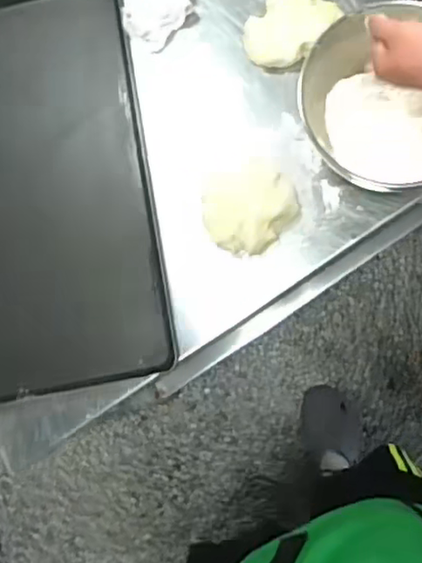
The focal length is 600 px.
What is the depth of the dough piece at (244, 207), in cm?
80.8
